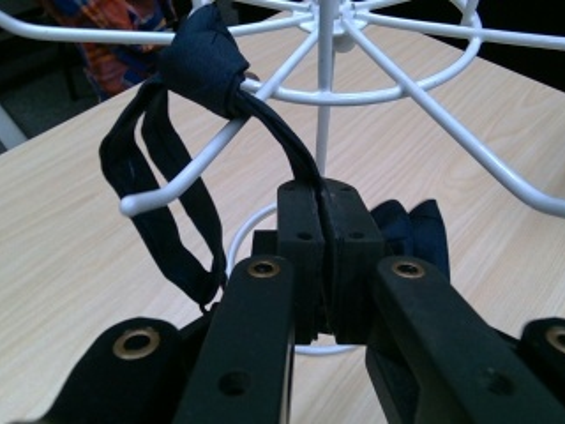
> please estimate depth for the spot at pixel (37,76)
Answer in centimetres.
Roughly 154.7 centimetres.
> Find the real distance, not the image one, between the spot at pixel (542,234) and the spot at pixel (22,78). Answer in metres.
Roughly 1.843 metres.
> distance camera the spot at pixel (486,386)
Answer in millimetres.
Roughly 50 millimetres.
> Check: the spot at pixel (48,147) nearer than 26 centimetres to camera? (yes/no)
No.
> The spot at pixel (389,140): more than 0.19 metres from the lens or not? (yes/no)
Yes.
